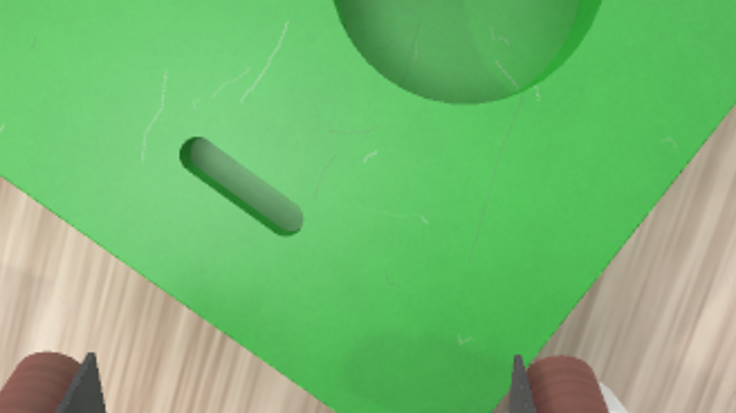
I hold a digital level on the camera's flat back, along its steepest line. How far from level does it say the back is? 6 deg
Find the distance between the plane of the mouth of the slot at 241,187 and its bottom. 8 mm
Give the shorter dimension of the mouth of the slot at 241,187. 7 mm
